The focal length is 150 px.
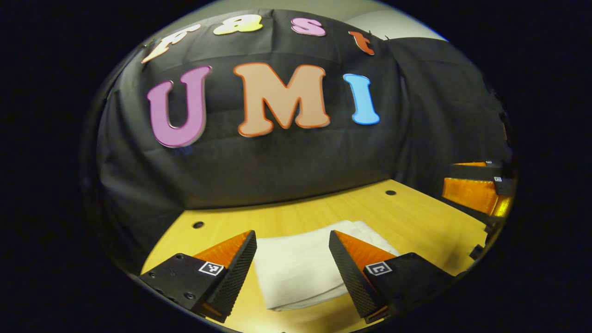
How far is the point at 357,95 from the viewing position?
50.0 cm

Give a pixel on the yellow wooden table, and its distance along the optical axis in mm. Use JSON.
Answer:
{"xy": [416, 222], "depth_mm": 346}

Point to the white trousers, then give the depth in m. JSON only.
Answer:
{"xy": [296, 270], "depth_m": 0.262}

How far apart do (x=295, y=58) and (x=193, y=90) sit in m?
0.378

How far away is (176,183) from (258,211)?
1.206ft

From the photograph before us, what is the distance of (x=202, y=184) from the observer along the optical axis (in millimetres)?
487

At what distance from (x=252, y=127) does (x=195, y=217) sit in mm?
481

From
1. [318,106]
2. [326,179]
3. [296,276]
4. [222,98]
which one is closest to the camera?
[296,276]

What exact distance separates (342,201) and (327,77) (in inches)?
22.06

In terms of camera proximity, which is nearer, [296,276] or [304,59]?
[296,276]

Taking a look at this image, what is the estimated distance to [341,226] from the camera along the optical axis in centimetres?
40.8

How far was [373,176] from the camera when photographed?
0.664 metres

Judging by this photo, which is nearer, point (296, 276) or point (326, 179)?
point (296, 276)

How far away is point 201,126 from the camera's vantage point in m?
0.400

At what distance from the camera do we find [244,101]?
41.0 centimetres

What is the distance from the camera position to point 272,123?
462mm

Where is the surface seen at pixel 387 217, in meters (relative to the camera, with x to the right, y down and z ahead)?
(0.316, 0.187, 0.414)

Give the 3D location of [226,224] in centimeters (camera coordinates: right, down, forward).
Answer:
(-25.2, 22.7, 46.8)

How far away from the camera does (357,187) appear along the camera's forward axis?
669 millimetres
